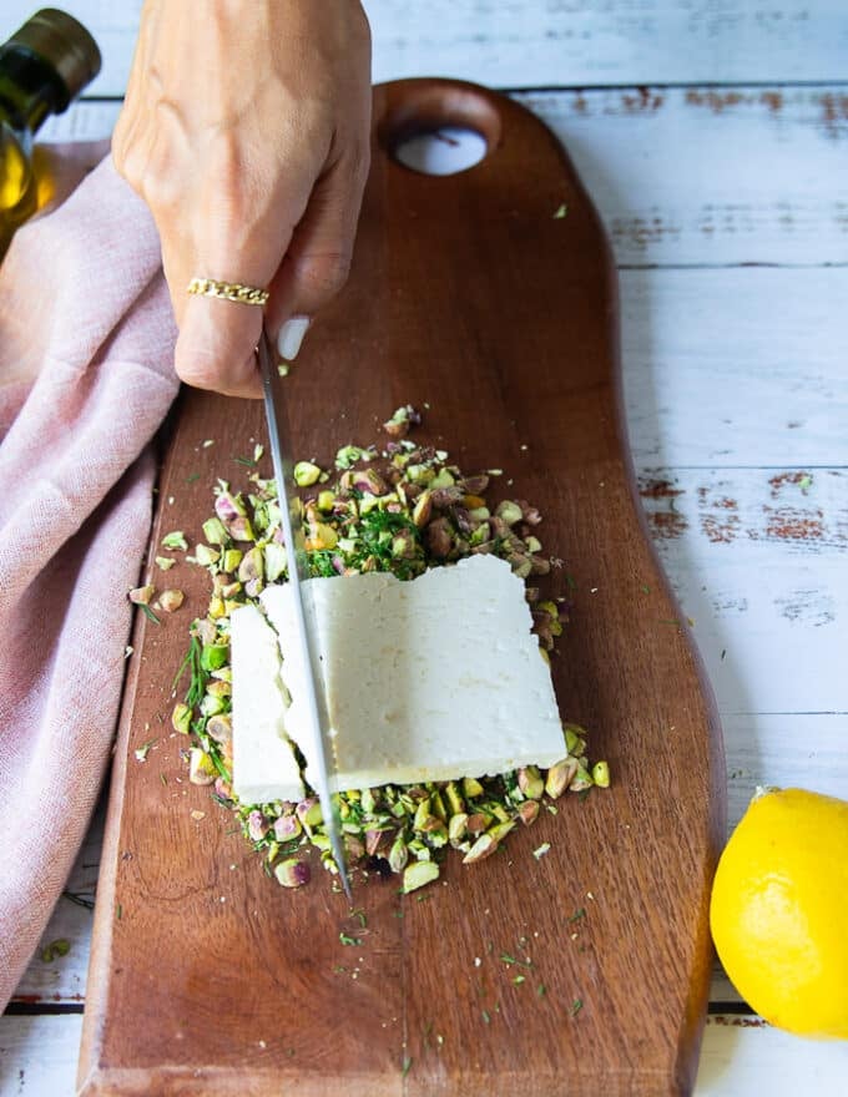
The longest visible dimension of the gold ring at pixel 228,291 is 0.021 metres.
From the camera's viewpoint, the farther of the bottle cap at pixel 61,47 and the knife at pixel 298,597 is the bottle cap.
